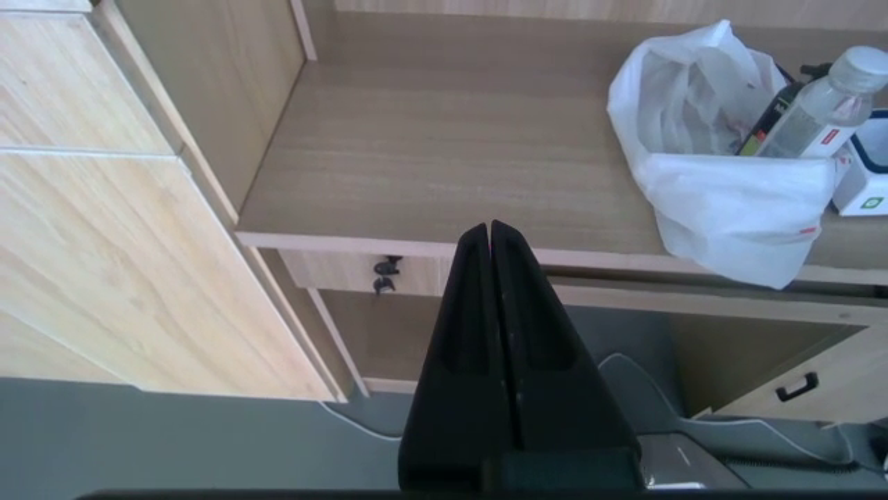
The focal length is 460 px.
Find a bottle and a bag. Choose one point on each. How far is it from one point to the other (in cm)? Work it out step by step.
Bottle: pixel (830, 109), depth ≈ 36.6 cm
Bag: pixel (738, 203), depth ≈ 40.6 cm
Offset across the image ≈ 8.7 cm
Depth offset = 40.6 - 36.6 = 4.0 cm
Straight-line distance = √(offset across the image² + depth offset²) = √(8.7² + 4.0²) = 9.6 cm
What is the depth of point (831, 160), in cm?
38.5
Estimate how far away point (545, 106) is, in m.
0.59
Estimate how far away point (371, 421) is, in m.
1.04
